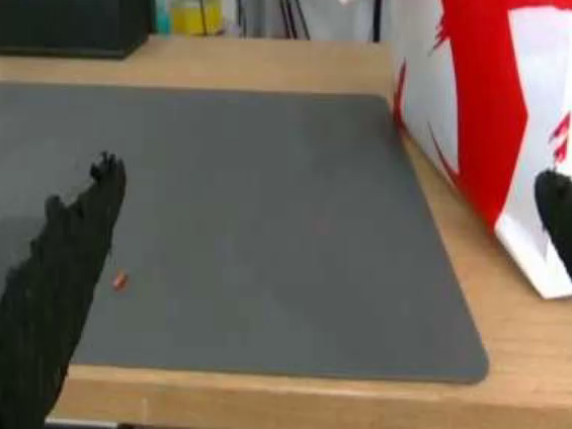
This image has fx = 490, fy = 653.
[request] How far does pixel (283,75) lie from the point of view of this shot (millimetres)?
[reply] Somewhere near 656 millimetres.
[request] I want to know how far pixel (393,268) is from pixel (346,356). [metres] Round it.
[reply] The distance is about 0.08 metres.
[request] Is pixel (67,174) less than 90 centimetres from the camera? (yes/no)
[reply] yes
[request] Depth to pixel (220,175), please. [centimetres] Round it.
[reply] Looks like 42 centimetres.
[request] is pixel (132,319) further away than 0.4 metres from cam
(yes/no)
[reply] no
